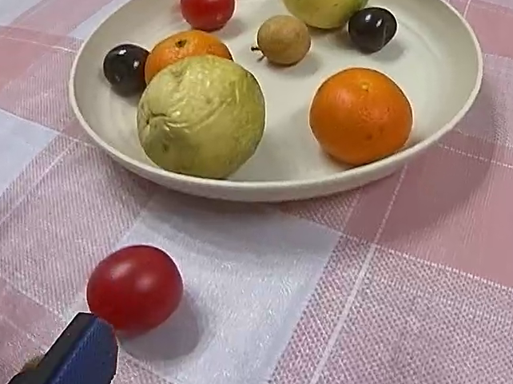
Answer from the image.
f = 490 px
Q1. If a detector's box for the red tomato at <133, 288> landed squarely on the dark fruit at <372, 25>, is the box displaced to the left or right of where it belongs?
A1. right

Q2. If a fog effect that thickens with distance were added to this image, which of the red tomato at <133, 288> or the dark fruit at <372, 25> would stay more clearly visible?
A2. the red tomato

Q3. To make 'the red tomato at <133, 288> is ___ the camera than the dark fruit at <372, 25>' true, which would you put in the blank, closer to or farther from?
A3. closer to

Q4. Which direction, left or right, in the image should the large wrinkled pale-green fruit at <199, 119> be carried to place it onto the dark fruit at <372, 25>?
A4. right

